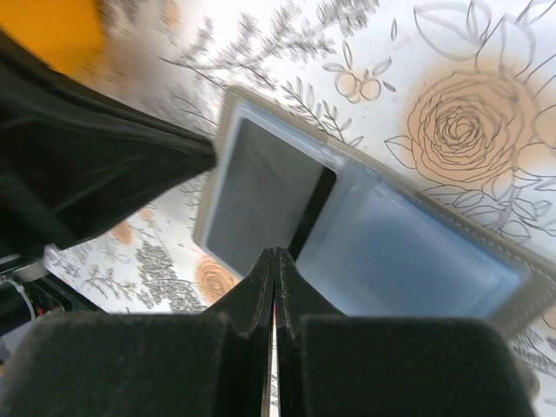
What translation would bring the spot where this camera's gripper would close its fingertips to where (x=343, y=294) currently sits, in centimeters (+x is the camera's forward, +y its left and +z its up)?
(2.2, -3.4, -2.2)

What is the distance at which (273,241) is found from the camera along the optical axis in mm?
185

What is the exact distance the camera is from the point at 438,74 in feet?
0.392

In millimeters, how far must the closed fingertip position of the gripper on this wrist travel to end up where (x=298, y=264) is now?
34

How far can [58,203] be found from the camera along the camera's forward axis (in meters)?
0.147

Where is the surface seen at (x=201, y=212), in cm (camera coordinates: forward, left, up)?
(21.4, 4.9, 0.0)

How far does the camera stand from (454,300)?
5.51 inches

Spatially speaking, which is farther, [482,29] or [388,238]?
[388,238]

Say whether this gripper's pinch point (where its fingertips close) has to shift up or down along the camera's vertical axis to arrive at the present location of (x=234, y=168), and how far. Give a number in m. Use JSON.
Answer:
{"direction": "up", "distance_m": 0.043}

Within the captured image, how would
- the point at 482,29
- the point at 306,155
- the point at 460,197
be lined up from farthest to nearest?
the point at 306,155
the point at 460,197
the point at 482,29

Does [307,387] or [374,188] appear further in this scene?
[374,188]

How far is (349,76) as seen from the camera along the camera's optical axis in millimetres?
137

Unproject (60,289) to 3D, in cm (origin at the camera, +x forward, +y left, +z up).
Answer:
(40.2, 26.0, -9.3)

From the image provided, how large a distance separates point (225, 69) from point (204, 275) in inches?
5.31

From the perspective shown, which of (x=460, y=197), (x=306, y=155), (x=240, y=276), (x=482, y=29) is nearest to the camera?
(x=482, y=29)

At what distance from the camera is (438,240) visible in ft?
0.452

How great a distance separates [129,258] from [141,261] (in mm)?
18

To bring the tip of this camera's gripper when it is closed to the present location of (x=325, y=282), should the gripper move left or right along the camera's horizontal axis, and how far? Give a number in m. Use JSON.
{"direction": "right", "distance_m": 0.025}

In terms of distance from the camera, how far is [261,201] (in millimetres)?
183

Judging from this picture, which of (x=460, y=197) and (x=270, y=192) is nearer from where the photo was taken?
(x=460, y=197)

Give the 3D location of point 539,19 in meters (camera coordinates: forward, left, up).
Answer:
(0.101, -0.078, 0.057)

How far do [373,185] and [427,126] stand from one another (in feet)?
0.105

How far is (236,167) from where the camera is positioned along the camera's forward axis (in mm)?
186

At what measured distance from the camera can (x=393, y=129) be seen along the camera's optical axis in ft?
0.441

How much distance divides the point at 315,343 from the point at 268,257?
10.1 centimetres

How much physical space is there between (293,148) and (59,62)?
0.475 ft
